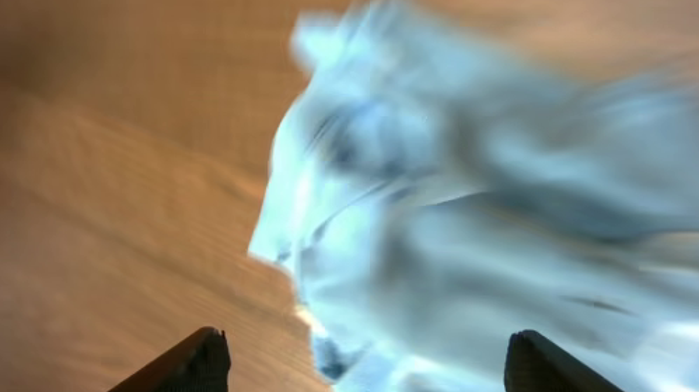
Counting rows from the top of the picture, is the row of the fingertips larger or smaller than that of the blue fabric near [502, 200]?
larger
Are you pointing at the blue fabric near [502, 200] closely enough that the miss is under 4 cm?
no
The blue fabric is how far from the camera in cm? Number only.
20.4
